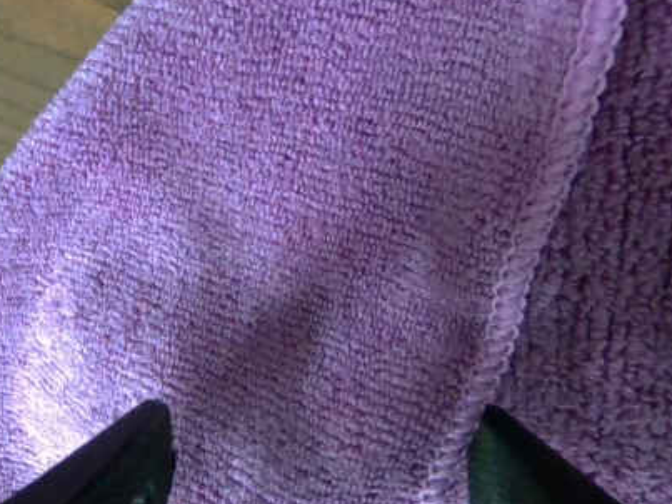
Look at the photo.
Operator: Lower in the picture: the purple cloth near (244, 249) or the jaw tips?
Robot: the jaw tips
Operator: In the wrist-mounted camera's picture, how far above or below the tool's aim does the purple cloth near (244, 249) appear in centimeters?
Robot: 2.8 cm up
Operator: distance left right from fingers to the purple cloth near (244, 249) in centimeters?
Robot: 1.4 cm left
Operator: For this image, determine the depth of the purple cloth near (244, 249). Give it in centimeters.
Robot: 10.5 cm
